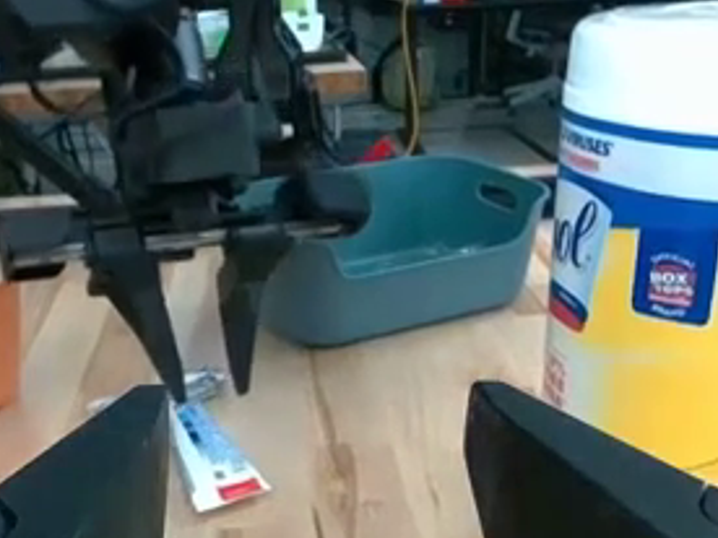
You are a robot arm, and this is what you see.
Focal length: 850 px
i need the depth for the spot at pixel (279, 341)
21.9 in from the camera.
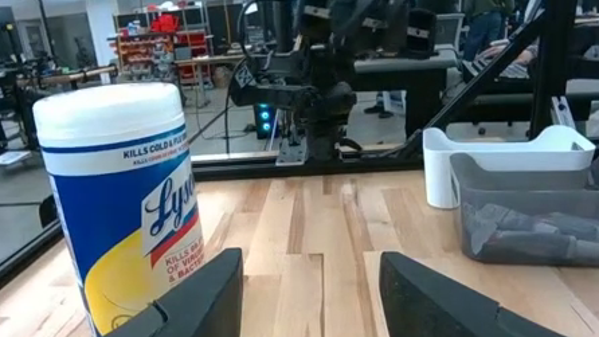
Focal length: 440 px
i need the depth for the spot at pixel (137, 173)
10.2 in from the camera.
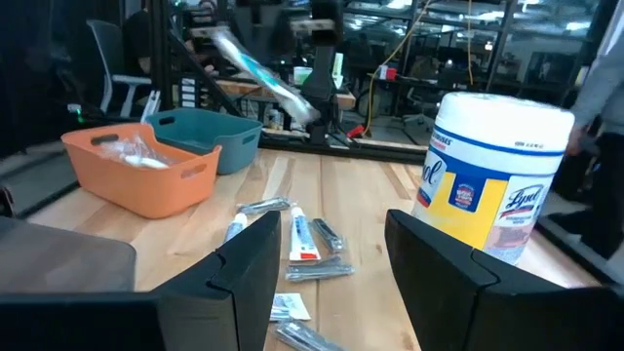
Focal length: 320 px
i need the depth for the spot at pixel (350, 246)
16.2 in from the camera.
